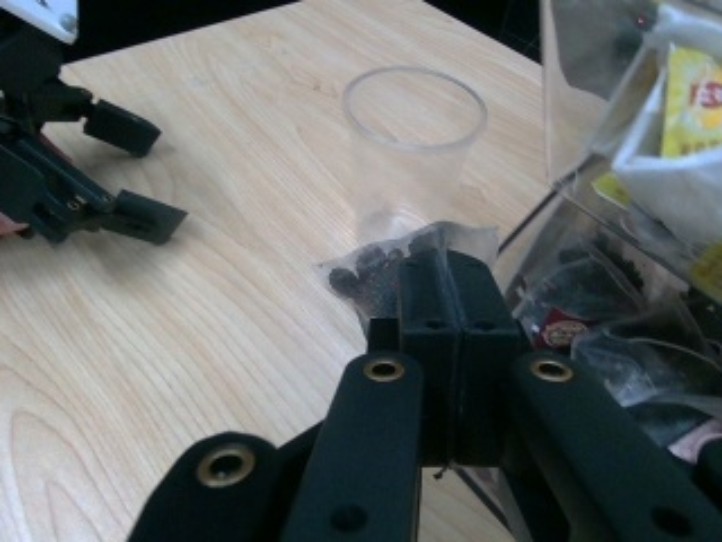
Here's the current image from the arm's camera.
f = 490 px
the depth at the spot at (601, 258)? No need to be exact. Measured from the camera, the spot at (601, 258) is 17 centimeters away.
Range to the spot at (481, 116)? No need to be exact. The spot at (481, 116) lies at roughly 24 centimeters from the camera.
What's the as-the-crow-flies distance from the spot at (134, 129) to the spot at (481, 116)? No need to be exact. The segment joining the spot at (134, 129) and the spot at (481, 116) has a length of 22 centimeters.
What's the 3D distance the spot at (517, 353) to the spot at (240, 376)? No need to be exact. The real-world distance between the spot at (517, 353) and the spot at (240, 376) is approximately 19 centimeters.
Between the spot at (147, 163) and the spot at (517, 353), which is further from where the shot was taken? Between the spot at (517, 353) and the spot at (147, 163), the object deeper in the scene is the spot at (147, 163).
